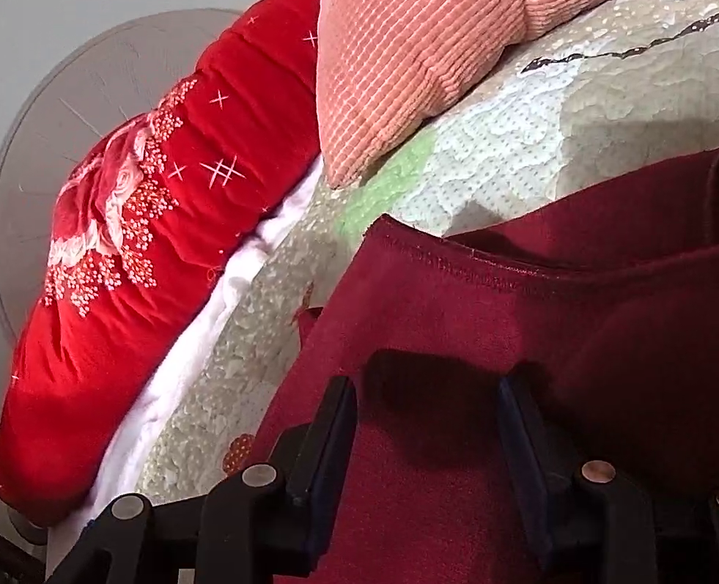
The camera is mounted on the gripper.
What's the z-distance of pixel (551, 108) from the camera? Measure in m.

It's 0.185 metres away.

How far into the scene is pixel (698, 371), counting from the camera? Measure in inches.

Looks like 3.1 inches.

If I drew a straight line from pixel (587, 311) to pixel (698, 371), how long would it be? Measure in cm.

About 3.4 centimetres apart.

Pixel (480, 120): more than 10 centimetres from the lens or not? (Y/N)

Y.

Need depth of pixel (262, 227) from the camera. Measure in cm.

I'd estimate 49.9 centimetres.

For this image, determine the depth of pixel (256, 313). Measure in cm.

I'd estimate 34.1 centimetres.

